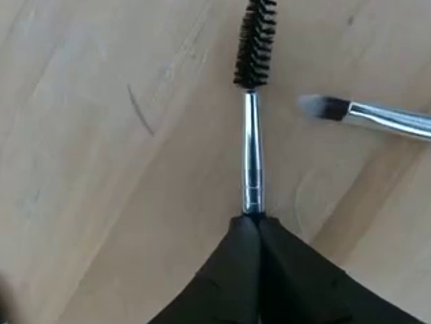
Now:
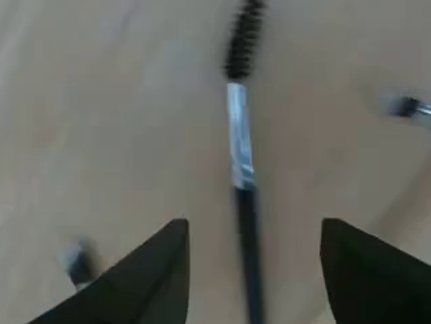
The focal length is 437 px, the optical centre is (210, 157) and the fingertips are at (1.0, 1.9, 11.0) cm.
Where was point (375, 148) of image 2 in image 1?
[305, 155]
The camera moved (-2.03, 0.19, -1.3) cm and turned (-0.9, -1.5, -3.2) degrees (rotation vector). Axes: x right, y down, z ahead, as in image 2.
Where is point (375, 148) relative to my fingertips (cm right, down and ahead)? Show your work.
Match in image 1: (305, 155)
Lens distortion: small
Corrected for the turn = (305, 155) rotated by (0.9, 1.5, 3.2) degrees = (317, 154)
Disparity in x = 317 − 375 = -58 px
Pixels from centre = 317 − 210 = 107 px
Depth = (focal length × move right − pixels from centre × move ahead) ÷ disparity = (437 × (-2.03) − 107 × (-1.3)) ÷ (-58) = (-887.11 − (-139.1)) ÷ (-58) = -748.01 ÷ (-58) = 12.9 cm
Right of the camera = (x − centre x) × depth ÷ focal length = (375 − 210) × 12.9 ÷ 437 = 4.9 cm
Down from the camera = (y − centre y) × depth ÷ focal length = (148 − 157) × 12.9 ÷ 437 = -0.3 cm
Offset = (right, down, depth) − fingertips = (4.9, -0.3, 12.9) − (1.0, 1.9, 11.0) = (3.9, -2.2, 1.9) cm
If I closed now, would that point be between the fingertips? no
